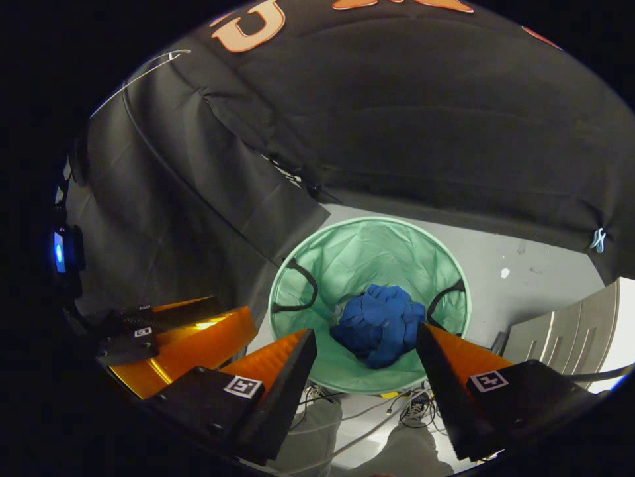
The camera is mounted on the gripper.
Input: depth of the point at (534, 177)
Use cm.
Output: 41.8
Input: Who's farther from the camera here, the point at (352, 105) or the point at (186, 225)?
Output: point at (186, 225)
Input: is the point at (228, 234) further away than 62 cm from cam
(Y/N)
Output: Y
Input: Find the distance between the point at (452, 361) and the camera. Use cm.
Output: 8.2
